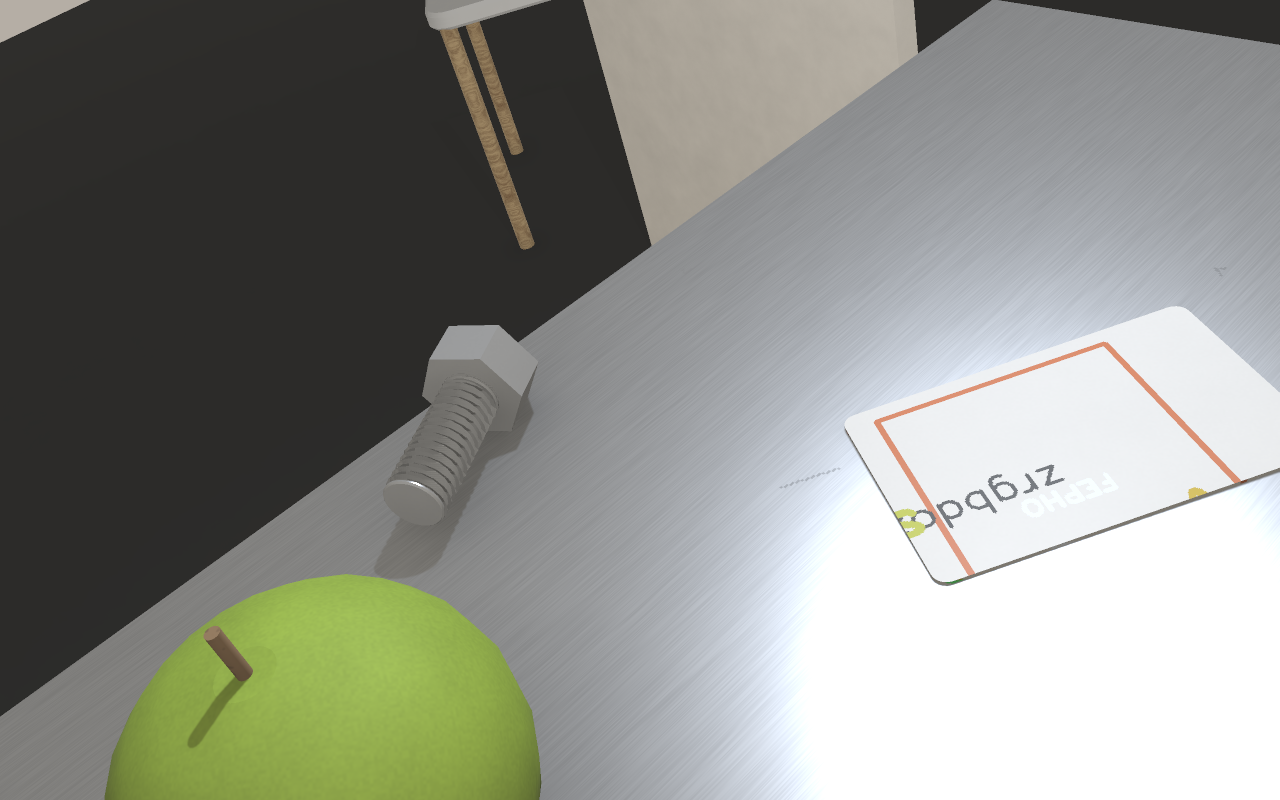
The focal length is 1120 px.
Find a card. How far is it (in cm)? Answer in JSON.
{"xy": [1069, 442], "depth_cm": 24.3}
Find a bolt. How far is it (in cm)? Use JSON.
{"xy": [459, 416], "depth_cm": 27.1}
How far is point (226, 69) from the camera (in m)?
3.18
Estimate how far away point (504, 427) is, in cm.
29.1
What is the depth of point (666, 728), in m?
0.21
